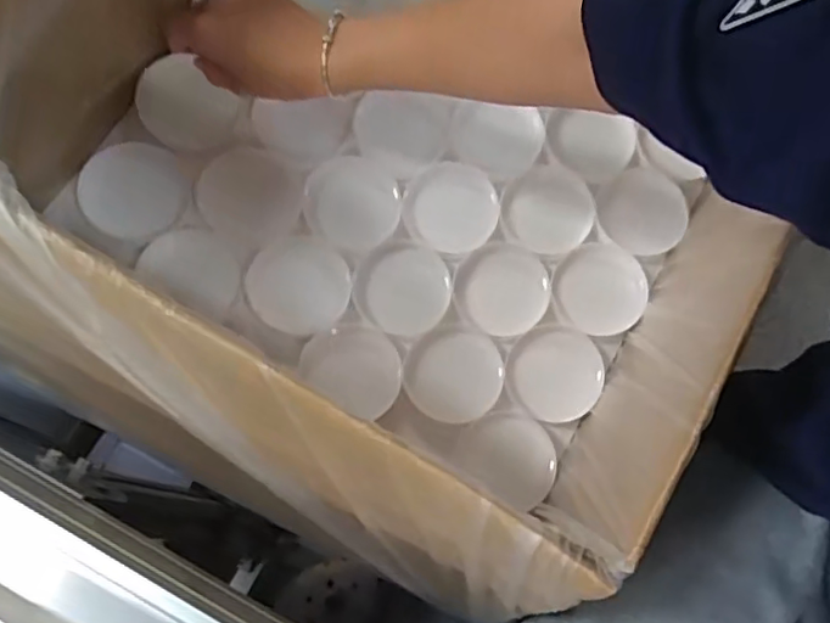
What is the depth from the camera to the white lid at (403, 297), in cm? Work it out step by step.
Edge pixels: (353, 291), (452, 291)
Actual size across the line of sight ≈ 7.8 cm
Apparent size = 452 − 353 = 99 px
Focal length ≈ 700 px
Distance = focal length × actual size ÷ apparent size = 700 × 7.8 ÷ 99 = 55.2 cm
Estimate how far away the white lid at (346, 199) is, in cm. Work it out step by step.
Edge pixels: (353, 155), (353, 254)
Actual size across the line of sight ≈ 7.9 cm
Apparent size = 254 − 155 = 99 px
Distance = focal length × actual size ÷ apparent size = 700 × 7.9 ÷ 99 = 55.9 cm
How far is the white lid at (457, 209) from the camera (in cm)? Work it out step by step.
Edge pixels: (402, 209), (500, 209)
Actual size across the line of sight ≈ 7.9 cm
Apparent size = 500 − 402 = 98 px
Distance = focal length × actual size ÷ apparent size = 700 × 7.9 ÷ 98 = 56.4 cm
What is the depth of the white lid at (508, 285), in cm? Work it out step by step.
Edge pixels: (502, 243), (502, 339)
Actual size across the line of sight ≈ 7.7 cm
Apparent size = 339 − 243 = 96 px
Distance = focal length × actual size ÷ apparent size = 700 × 7.7 ÷ 96 = 56.1 cm
